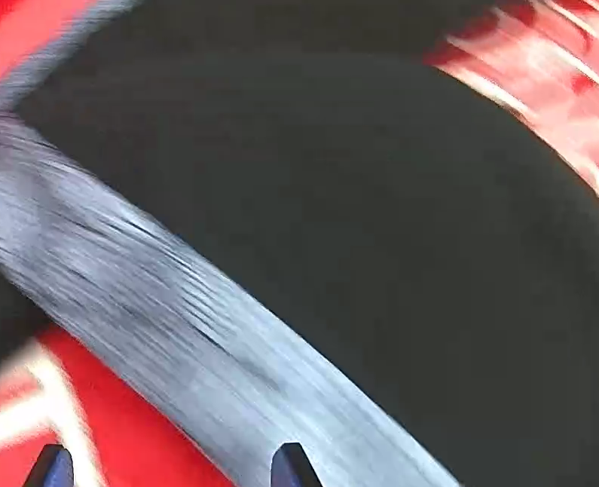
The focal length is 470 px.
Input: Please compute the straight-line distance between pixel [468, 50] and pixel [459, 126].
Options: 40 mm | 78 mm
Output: 40 mm
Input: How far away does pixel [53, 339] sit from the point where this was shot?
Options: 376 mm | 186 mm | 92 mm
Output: 186 mm
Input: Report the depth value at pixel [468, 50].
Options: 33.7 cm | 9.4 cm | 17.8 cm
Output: 17.8 cm
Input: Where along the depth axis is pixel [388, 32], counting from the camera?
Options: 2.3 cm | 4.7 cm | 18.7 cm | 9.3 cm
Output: 18.7 cm
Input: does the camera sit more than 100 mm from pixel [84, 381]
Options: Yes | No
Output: Yes
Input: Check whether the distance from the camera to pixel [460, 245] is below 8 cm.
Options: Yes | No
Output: No
